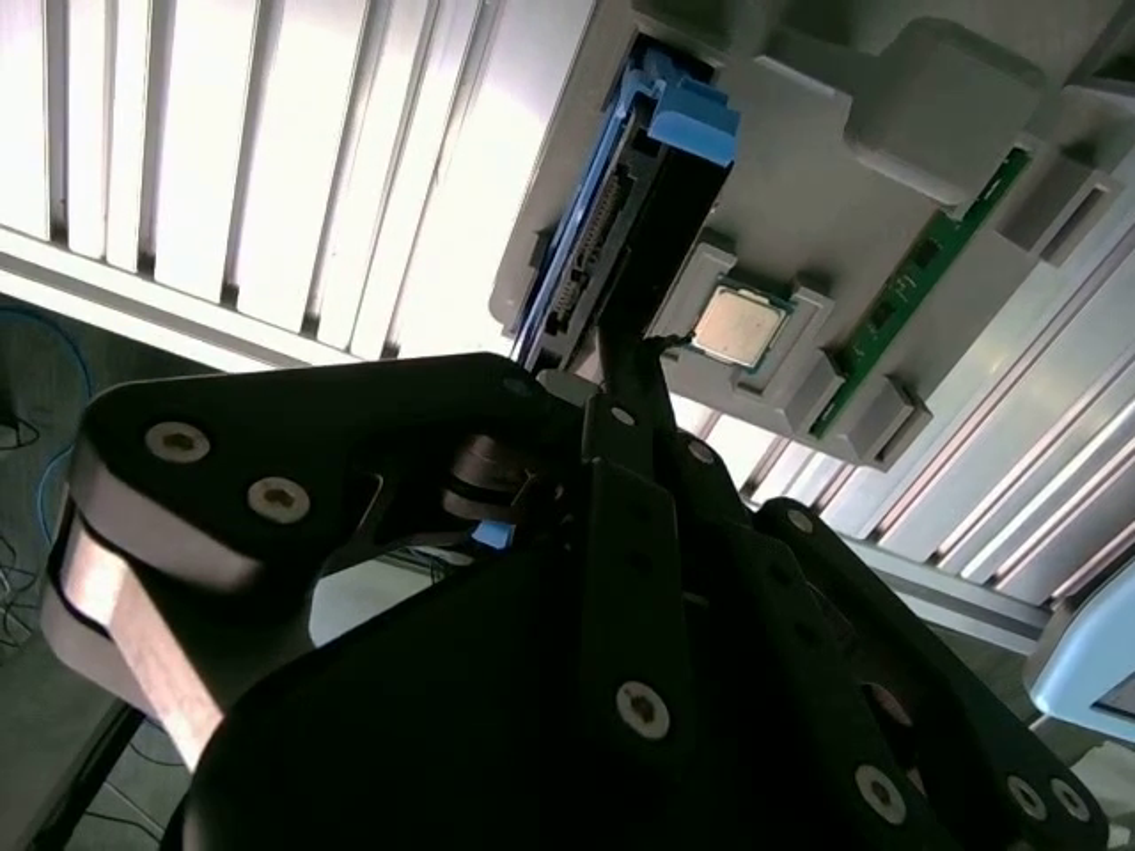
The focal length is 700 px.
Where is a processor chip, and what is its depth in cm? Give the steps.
Pixel: (735, 332)
Endpoints: (721, 359), (755, 292)
Size in the image = sqrt((755 - 721)^2 + (359 - 292)^2) = 75 px
Actual size: about 3.2 cm
Depth = focal length * actual size / size in the image = 700 * 3.2 / 75 = 29.9 cm
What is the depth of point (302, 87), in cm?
27.8
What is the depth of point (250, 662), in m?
0.070
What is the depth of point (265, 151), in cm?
29.3
